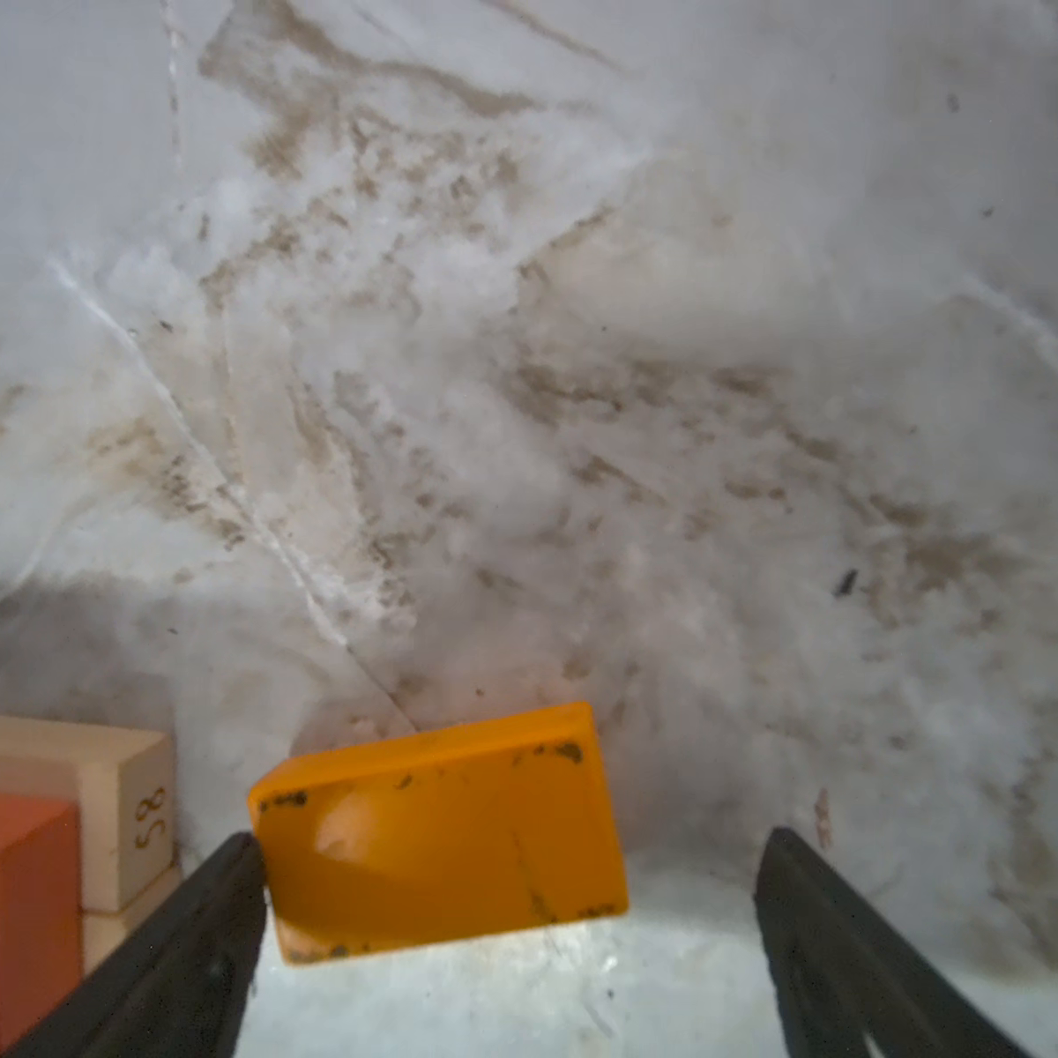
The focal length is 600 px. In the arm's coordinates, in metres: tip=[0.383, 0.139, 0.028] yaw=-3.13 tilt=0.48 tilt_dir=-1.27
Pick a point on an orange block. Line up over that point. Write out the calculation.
Orange block: at (441, 825)
Where the gripper would land: (507, 864)
Error right in the picture ≈ -0.010 m
Error up in the picture ≈ 0.005 m
Picture right, in the arm's axes = (cos(yaw), sin(yaw)) = (cos(-3.13), sin(-3.13)) = (-1.000, -0.012)
Picture up, in the arm's axes = (-sin(yaw), cos(yaw)) = (0.012, -1.000)
Move = error right * picture right + error up * picture up = -0.010 * (-1.000, -0.012) + 0.005 * (0.012, -1.000) = (0.010, -0.005) m
Goal = tip + move = (0.383, 0.139) + (0.010, -0.005) = (0.393, 0.134) m
Length of the move = sqrt(0.010^2 + (-0.005)^2) = 0.011 m
Lined up to begin with (within 0.02 m)? 0.011 < 0.02, so yes
